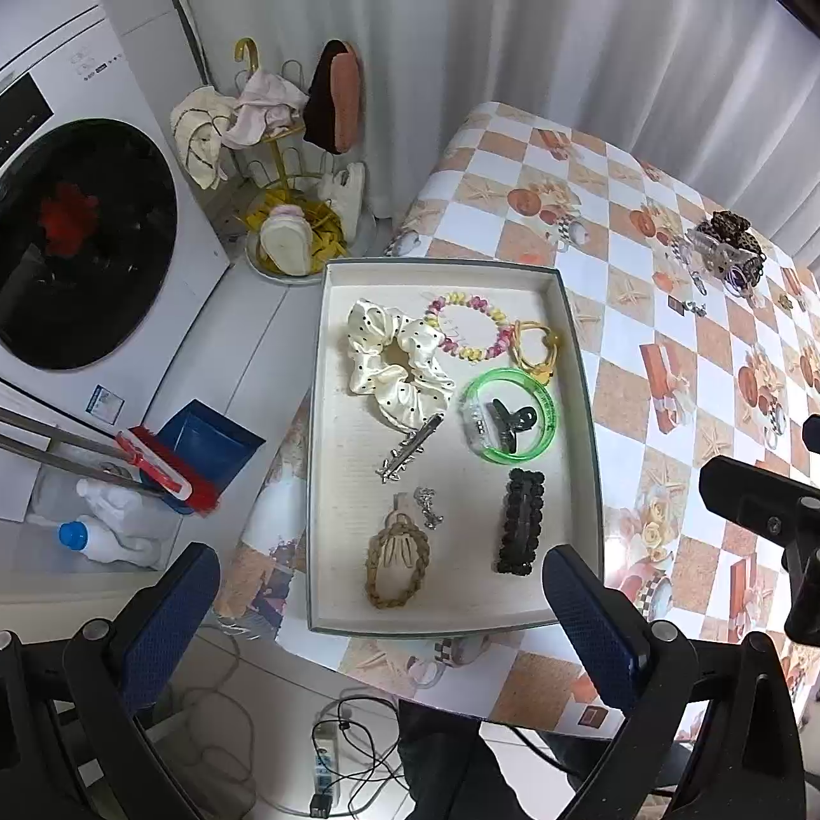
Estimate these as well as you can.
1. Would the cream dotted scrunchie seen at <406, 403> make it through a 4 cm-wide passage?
nope
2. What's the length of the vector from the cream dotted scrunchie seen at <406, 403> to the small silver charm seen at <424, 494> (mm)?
I'd say 69 mm.
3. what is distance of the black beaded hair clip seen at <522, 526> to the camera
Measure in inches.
Somewhere near 10.8 in.
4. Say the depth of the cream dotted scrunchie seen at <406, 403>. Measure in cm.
The depth is 28.8 cm.
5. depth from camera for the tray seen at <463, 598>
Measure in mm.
Roughly 269 mm.
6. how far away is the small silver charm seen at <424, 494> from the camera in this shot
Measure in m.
It's roughly 0.289 m from the lens.
